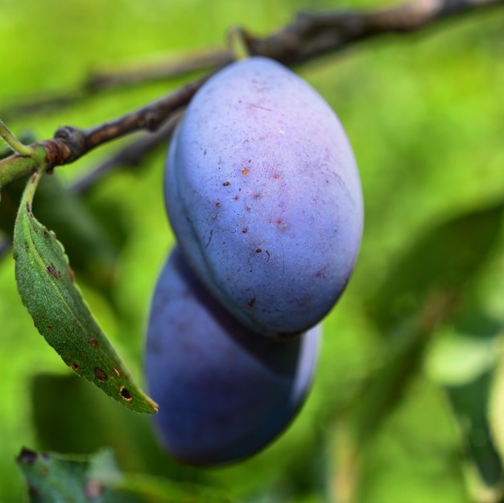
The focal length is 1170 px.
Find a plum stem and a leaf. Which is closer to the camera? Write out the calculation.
Plum stem: at (238, 43), depth ~ 21.5 cm
Leaf: at (67, 310), depth ~ 17.6 cm
Depths: 17.6 < 21.5
Closer to the camera: leaf
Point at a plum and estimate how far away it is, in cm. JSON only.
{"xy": [266, 197], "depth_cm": 18.2}
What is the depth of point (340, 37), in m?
0.253
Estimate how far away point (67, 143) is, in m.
0.188
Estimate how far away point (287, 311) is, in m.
0.188
